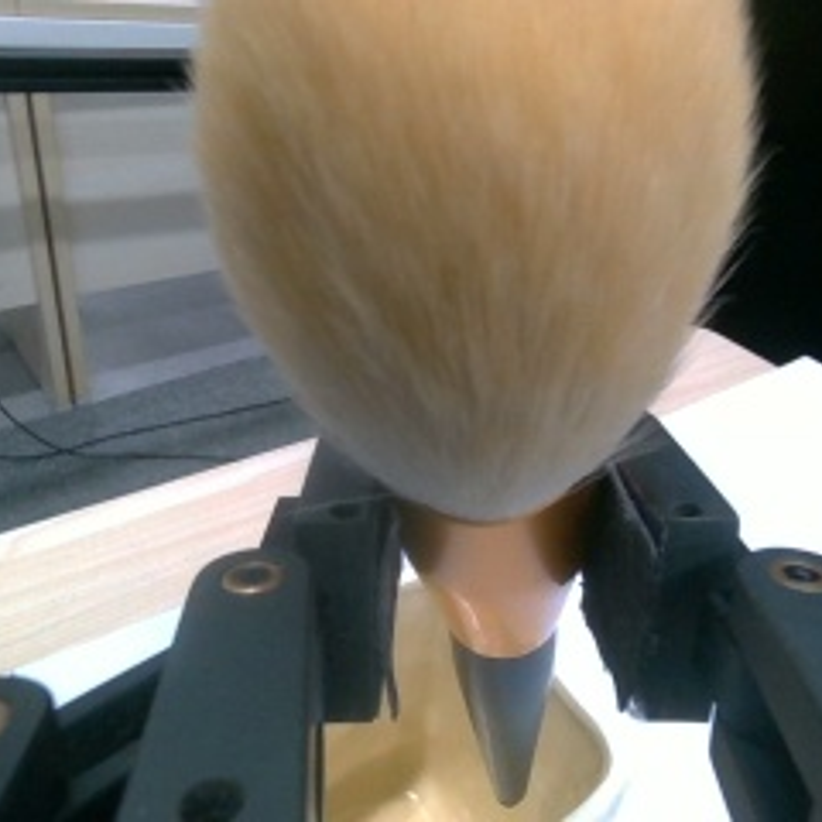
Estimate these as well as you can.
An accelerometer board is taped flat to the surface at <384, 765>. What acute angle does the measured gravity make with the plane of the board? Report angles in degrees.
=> 12°.
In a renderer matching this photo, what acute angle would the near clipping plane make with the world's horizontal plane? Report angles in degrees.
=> 55°.
